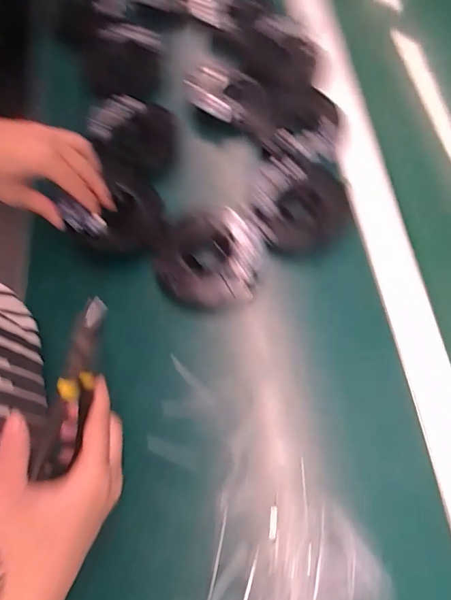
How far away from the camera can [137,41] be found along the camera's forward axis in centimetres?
49.3

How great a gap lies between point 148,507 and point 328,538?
0.142m

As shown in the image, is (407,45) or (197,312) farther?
(407,45)

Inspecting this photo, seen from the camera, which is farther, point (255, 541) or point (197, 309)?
point (197, 309)

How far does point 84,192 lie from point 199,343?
0.169 meters

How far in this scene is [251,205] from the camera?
40.2 cm

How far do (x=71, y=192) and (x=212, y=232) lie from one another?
13.2 centimetres

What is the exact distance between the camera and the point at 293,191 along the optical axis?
16.02 inches

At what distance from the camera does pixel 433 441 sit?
0.339 meters

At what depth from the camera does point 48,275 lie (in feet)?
1.260

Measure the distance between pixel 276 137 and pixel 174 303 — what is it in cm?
21.2

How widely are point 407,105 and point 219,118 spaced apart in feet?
2.021

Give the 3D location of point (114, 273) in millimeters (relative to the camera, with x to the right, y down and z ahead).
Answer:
(-106, -26, 386)

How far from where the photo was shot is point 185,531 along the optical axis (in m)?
0.316

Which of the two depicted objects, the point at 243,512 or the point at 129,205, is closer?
the point at 243,512

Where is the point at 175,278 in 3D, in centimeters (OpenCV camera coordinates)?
(-4.8, -2.1, 38.4)

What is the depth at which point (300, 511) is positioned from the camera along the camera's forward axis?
1.025ft

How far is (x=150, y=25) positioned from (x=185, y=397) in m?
0.466

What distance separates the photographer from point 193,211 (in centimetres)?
41.1

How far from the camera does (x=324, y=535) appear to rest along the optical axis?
305mm

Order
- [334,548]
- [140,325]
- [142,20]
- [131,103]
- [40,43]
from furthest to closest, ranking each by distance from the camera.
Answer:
[40,43] → [142,20] → [131,103] → [140,325] → [334,548]

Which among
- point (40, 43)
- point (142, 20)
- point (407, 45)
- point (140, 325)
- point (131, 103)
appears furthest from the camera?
point (407, 45)

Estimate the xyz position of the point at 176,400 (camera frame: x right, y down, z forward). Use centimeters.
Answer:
(-4.3, 8.7, 34.8)
